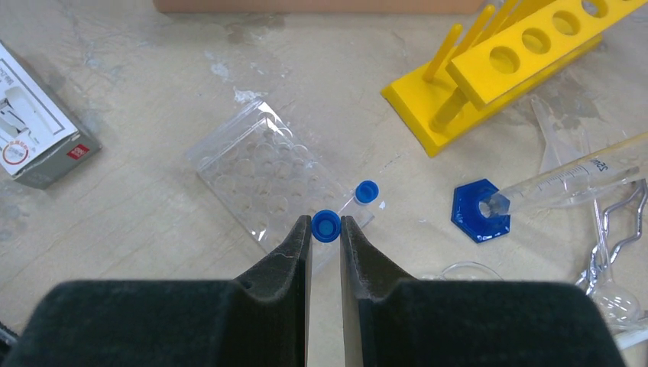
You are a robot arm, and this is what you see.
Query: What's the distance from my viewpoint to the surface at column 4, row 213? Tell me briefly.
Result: In camera coordinates, the surface at column 4, row 213 has a depth of 256 mm.
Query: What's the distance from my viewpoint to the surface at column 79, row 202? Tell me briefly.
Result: In camera coordinates, the surface at column 79, row 202 has a depth of 263 mm.
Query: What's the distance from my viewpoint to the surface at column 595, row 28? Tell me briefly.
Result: In camera coordinates, the surface at column 595, row 28 has a depth of 240 mm.
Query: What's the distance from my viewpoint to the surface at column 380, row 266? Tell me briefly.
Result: In camera coordinates, the surface at column 380, row 266 has a depth of 89 mm.
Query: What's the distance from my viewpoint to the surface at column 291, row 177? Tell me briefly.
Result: In camera coordinates, the surface at column 291, row 177 has a depth of 284 mm.
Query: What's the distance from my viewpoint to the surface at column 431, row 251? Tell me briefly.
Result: In camera coordinates, the surface at column 431, row 251 has a depth of 279 mm.
